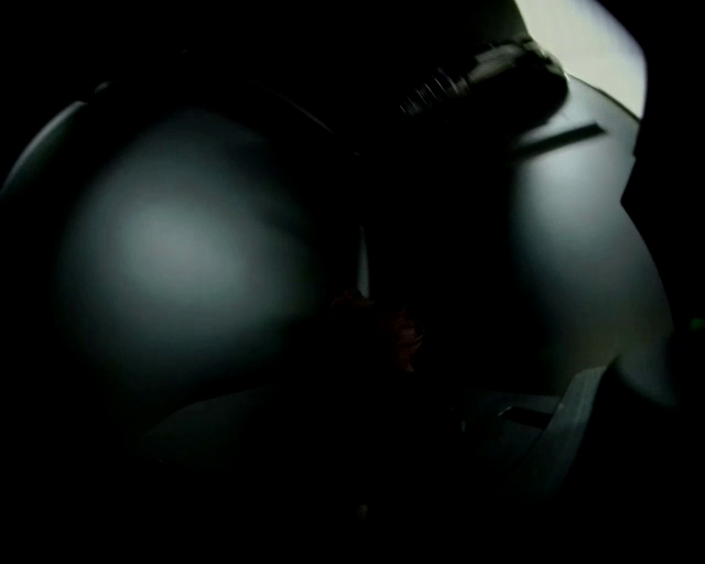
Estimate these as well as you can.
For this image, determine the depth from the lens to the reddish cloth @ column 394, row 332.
4.1 inches

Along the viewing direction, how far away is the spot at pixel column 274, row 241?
4.8 inches

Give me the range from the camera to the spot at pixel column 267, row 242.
4.6 inches

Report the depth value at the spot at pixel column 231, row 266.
3.8 inches

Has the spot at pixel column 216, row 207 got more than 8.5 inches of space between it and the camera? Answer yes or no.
No

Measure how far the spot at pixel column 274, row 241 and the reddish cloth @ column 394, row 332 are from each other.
4.4 inches

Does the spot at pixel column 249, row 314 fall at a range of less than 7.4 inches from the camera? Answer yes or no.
Yes

